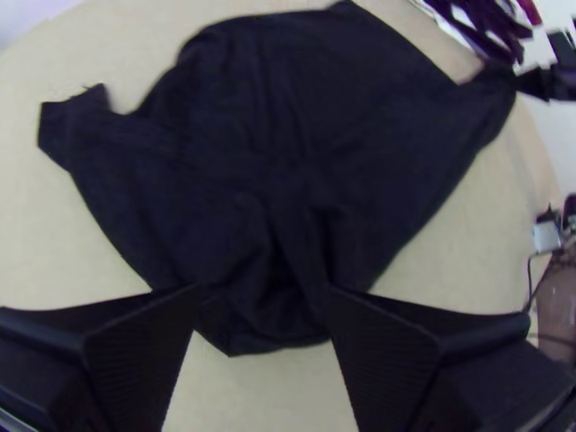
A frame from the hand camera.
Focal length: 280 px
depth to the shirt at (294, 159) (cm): 25.6
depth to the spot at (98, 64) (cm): 22.9
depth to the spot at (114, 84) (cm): 23.0
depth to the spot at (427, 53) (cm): 37.5
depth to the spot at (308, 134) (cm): 26.9
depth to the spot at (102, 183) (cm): 19.8
